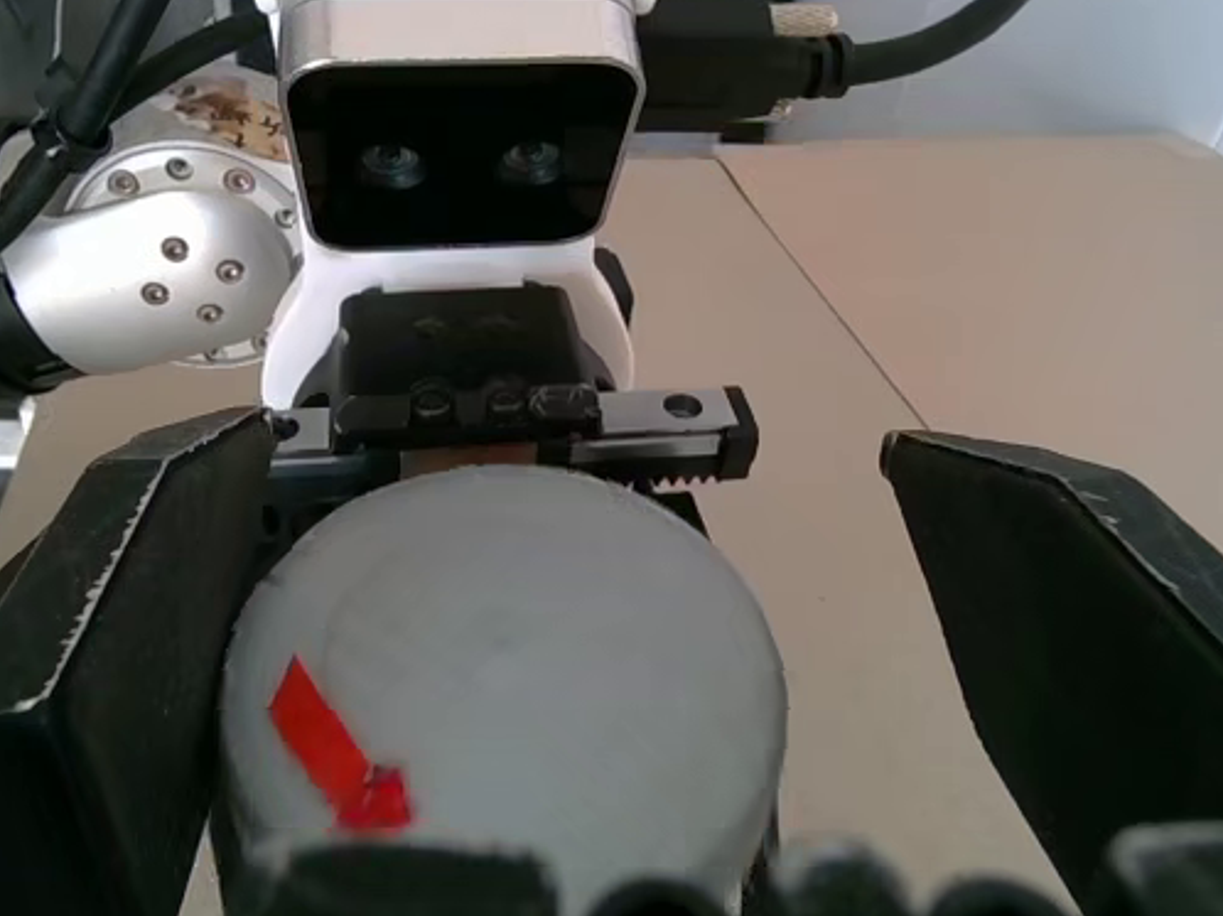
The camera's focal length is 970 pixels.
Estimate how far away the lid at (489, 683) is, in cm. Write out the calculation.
Physical size ≈ 4.4 cm
Opposite edges: (233, 641), (783, 732)
Size in the image = √((783 − 233)² + (732 − 641)²) = 557 px
Distance from the camera = focal length × physical size / size in the image = 970 × 4.4 / 557 = 7.7 cm
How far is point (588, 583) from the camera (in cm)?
8.2
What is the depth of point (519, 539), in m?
0.085
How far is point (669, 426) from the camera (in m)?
0.130
